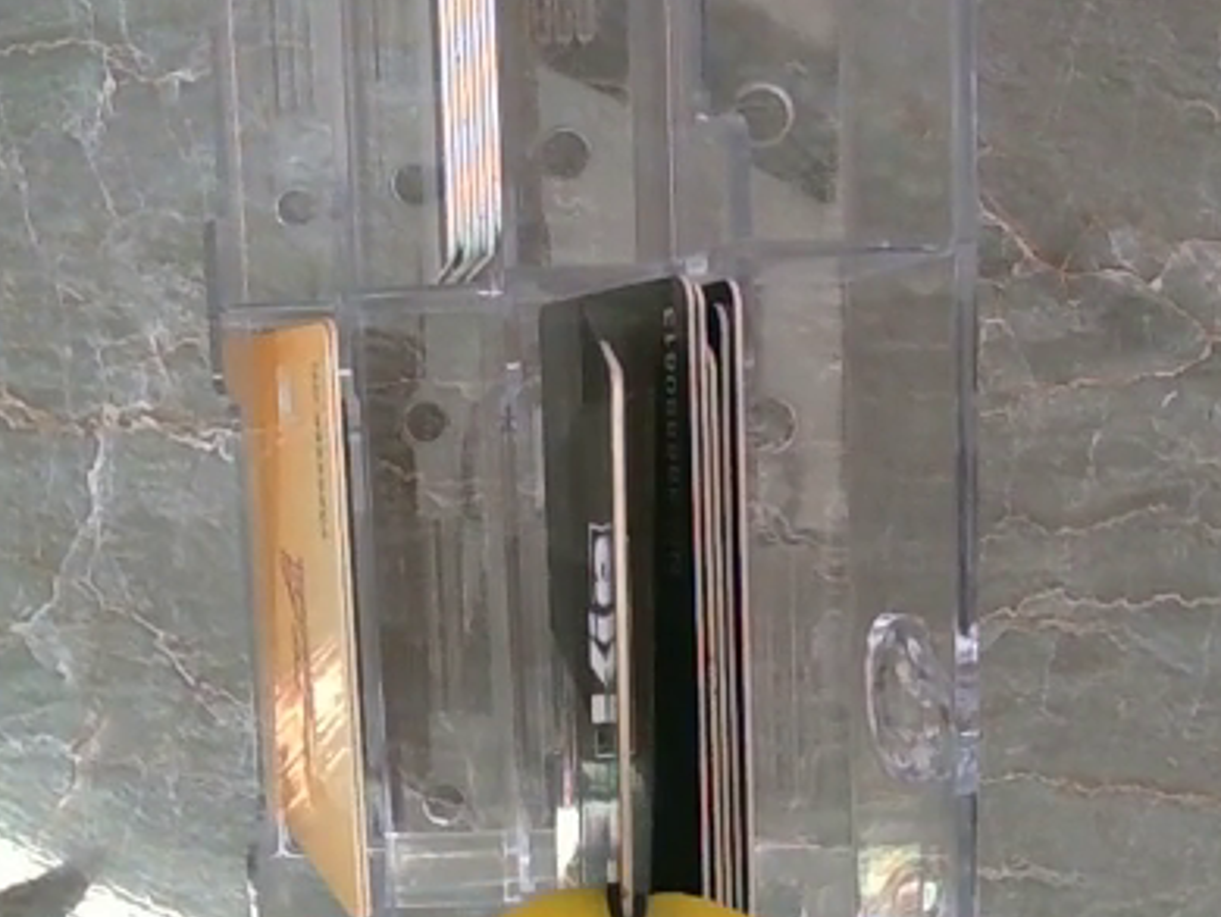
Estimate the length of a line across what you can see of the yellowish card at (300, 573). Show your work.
Real size ≈ 8.4 cm
Edges: (280, 329), (327, 884)
Apparent size = √((327 - 280)² + (884 - 329)²) = 557 px
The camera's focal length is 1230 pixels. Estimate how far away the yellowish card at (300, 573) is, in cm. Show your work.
Distance from the camera = focal length × real size / apparent size = 1230 × 8.4 / 557 = 18.5 cm
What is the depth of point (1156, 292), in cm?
21.4
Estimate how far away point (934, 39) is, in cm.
21.0
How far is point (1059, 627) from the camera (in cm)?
22.0
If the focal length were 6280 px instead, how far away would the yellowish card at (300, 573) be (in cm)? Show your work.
Distance from the camera = focal length × real size / apparent size = 6280 × 8.4 / 557 = 94.7 cm
